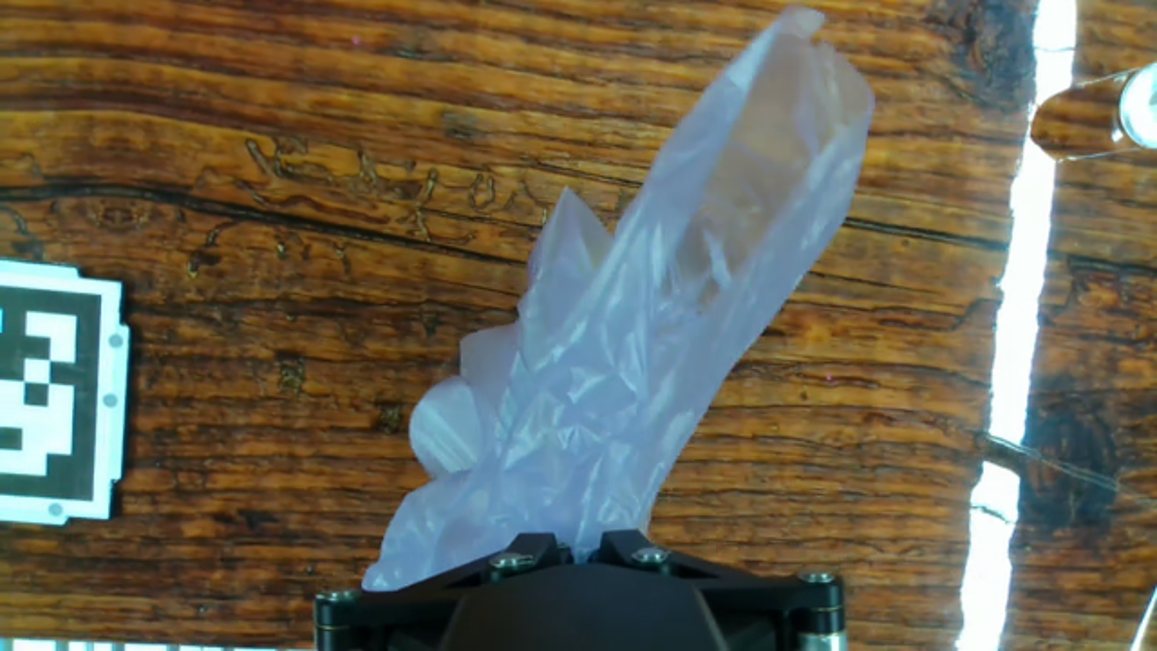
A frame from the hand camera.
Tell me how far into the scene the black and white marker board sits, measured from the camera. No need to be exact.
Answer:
59 cm.
